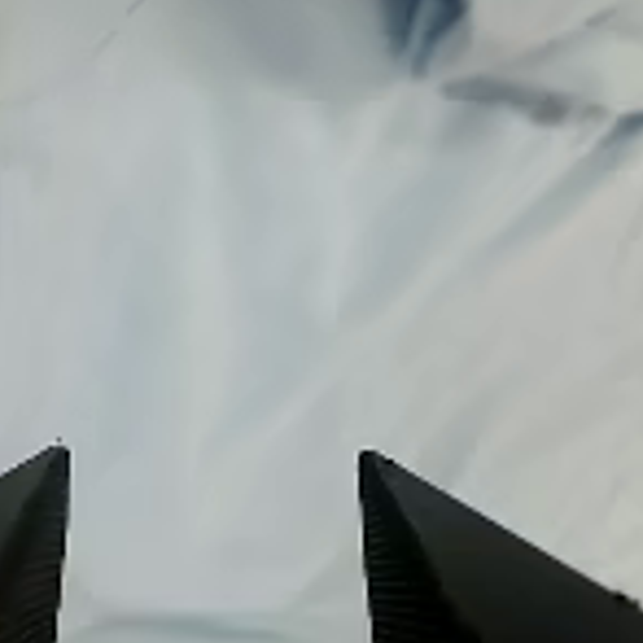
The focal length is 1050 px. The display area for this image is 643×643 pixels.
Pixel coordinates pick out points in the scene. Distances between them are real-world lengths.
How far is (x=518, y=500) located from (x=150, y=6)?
0.859ft

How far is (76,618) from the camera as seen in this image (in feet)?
1.05

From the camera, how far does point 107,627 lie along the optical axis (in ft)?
1.08

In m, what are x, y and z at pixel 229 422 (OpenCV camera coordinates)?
(-0.029, 0.032, 0.328)

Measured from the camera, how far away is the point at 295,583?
37.6cm

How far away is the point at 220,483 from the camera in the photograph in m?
0.34

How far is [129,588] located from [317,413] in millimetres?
83

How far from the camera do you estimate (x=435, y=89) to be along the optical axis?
0.33m

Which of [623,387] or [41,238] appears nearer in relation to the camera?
[41,238]

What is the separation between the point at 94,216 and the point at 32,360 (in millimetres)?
42

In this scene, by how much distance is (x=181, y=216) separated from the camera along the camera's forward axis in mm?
292

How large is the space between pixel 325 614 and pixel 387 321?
0.385 feet

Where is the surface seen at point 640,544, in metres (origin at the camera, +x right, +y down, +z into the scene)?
(0.151, 0.106, 0.513)

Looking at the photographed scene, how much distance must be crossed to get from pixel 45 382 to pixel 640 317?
0.854ft

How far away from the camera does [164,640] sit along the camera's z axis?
347 millimetres

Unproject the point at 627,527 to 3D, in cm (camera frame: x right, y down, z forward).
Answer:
(14.1, 9.5, 50.0)

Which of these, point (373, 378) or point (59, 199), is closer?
point (59, 199)

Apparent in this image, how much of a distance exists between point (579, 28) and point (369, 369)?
13.5cm

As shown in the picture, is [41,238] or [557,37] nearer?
[41,238]

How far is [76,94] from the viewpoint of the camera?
261 millimetres

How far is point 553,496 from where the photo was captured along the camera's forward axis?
0.45 meters
